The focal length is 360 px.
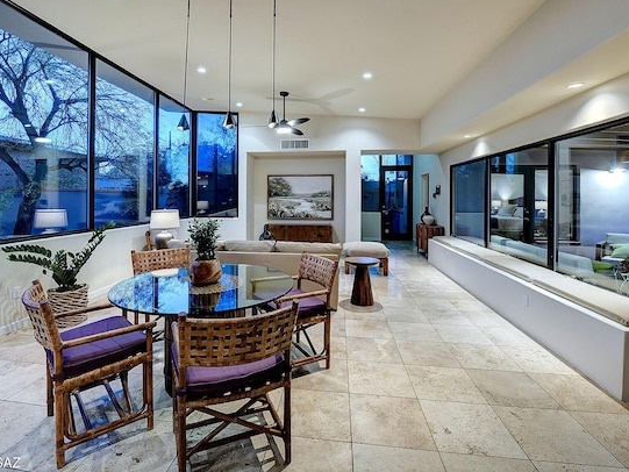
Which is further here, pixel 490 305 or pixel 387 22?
pixel 490 305

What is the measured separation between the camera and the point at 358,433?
213 cm

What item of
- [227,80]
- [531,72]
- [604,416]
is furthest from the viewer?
[227,80]

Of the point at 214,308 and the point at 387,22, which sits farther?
the point at 387,22

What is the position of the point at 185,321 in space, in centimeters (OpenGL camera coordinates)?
(-55, -36, -150)

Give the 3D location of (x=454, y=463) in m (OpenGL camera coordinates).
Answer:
(0.72, -1.18, -1.93)

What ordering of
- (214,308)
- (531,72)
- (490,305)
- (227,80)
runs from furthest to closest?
(227,80), (490,305), (531,72), (214,308)

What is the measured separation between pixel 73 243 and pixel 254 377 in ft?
11.8

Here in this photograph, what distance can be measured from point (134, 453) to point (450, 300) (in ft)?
13.8

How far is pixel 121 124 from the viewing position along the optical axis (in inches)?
210

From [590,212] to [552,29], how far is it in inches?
71.7

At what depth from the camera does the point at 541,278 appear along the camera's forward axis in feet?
12.7

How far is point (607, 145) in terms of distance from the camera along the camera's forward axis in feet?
12.0

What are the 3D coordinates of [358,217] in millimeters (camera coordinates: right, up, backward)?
(940, 390, -7934)

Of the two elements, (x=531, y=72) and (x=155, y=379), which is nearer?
(x=155, y=379)

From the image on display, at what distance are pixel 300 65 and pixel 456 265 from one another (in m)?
3.94

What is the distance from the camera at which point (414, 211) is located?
451 inches

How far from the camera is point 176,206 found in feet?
22.9

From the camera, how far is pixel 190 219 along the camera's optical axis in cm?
740

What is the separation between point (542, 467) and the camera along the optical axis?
6.30 ft

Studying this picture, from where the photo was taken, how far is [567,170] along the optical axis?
4.14 m

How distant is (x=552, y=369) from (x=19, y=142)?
17.9ft

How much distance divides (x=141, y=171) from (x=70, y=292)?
9.42 ft
